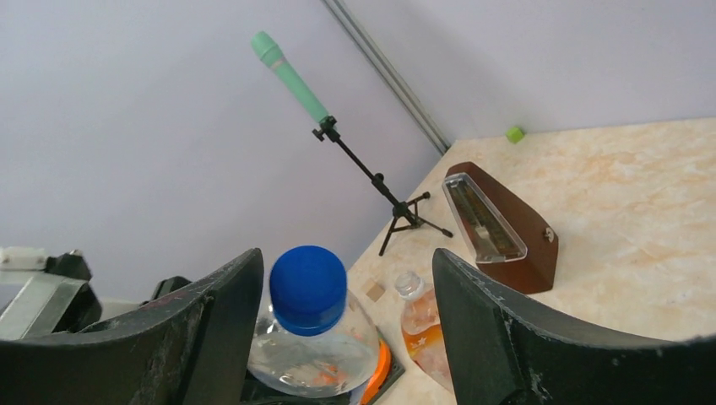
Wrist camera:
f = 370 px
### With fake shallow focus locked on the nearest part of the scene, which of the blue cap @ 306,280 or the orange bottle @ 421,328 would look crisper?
the blue cap

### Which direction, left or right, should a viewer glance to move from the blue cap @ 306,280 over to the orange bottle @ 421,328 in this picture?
right

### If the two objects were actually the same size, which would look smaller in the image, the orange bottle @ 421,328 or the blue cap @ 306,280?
the orange bottle

